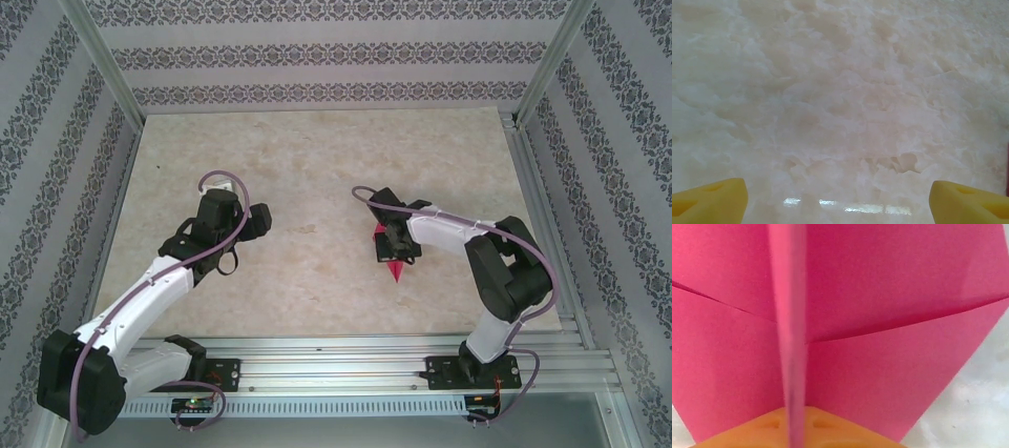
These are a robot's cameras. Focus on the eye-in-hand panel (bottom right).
To point my fingers straight at the paper plane at [890, 245], up or down in my image? Up
Give the along-axis distance from the fingertip plane to the paper plane at [890, 245]. About 1.0 cm
Where does the paper plane at [890, 245] sit, left or right, with respect to the gripper? Right
